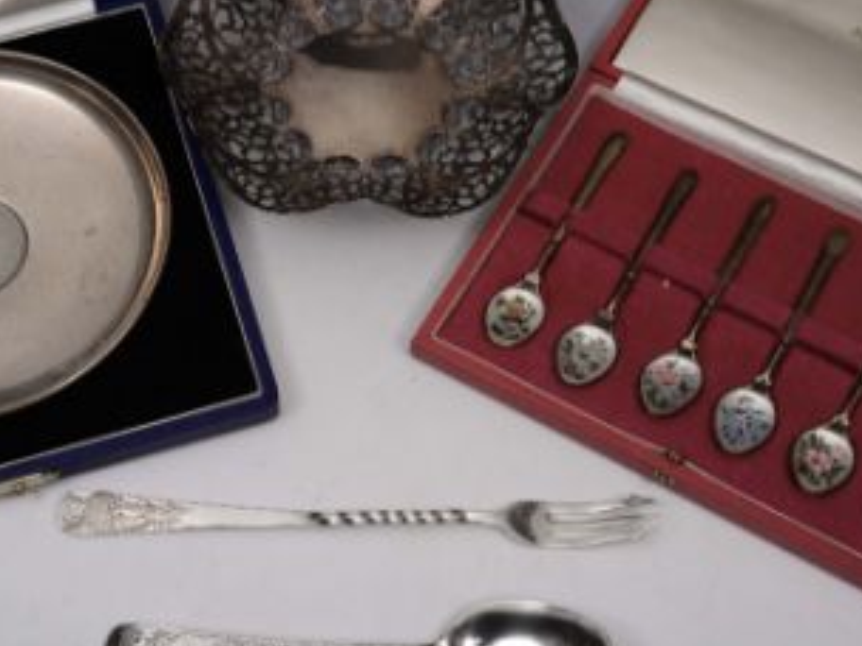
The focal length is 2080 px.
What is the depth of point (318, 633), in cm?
62.8
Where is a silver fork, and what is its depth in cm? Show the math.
Position in the image: (299, 519)
Edge pixels: (60, 514), (650, 519)
Apparent size = √((650 - 60)² + (519 - 514)²) = 590 px
Actual size ≈ 18.0 cm
Distance from the camera = focal length · actual size / apparent size = 2080 · 18.0 / 590 = 63.5 cm
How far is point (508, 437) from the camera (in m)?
0.653
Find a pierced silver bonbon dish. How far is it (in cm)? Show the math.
Position in the image: (367, 58)
Edge pixels: (165, 58), (577, 58)
Apparent size = 577 - 165 = 412 px
Actual size ≈ 13.2 cm
Distance from the camera = focal length · actual size / apparent size = 2080 · 13.2 / 412 = 66.6 cm
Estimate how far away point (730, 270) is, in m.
0.656
